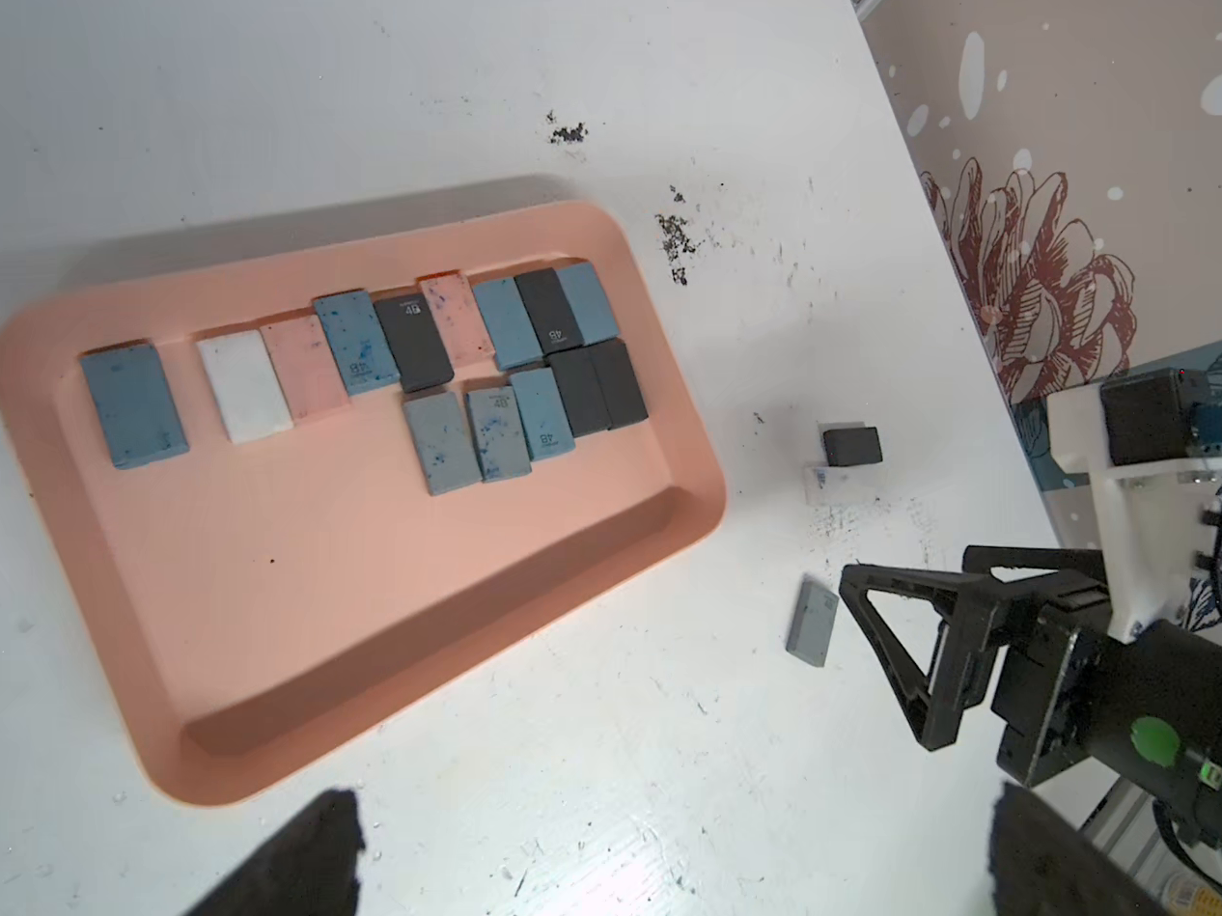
| length of the grey-blue eraser @ column 124, row 375 | 1.8 in |
| distance camera to the grey-blue eraser @ column 124, row 375 | 10.5 in |
| the pink eraser @ column 298, row 344 range from camera | 11.8 in |
